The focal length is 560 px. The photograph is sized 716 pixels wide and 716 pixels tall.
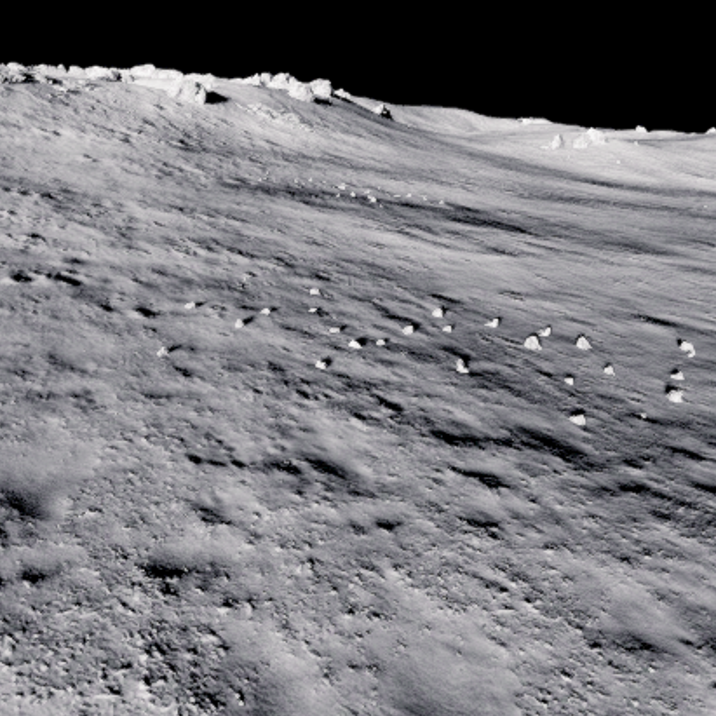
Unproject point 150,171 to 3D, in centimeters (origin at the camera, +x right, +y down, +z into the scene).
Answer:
(-1253, -1127, 3298)

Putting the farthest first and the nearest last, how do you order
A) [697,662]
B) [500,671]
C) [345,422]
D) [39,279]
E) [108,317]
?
[39,279]
[108,317]
[345,422]
[697,662]
[500,671]

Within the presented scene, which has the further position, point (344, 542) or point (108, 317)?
point (108, 317)

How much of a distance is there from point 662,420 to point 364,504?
6851mm

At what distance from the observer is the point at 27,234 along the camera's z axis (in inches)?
703

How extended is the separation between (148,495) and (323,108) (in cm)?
7421

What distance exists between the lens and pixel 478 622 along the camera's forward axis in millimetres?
6141

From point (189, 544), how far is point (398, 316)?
9.56 m

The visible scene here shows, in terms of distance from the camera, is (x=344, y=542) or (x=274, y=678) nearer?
(x=274, y=678)

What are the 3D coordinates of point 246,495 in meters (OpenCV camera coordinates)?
(-1.53, 1.87, 7.61)

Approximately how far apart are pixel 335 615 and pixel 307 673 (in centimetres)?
73

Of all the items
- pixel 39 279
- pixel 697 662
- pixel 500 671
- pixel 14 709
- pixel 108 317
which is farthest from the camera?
pixel 39 279

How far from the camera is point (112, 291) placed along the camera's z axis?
14.2 metres

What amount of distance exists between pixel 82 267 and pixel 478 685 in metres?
14.8

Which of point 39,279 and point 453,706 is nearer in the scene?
point 453,706

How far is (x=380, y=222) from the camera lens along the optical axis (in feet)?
90.1

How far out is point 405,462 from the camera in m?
8.77

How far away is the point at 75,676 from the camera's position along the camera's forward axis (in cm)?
504

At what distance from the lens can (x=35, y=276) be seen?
14577 millimetres

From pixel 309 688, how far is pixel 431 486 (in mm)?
3611

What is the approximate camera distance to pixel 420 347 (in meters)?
13.2

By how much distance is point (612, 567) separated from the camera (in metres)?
7.19

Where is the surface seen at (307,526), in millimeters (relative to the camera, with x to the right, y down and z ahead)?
(-658, 2161, 7186)
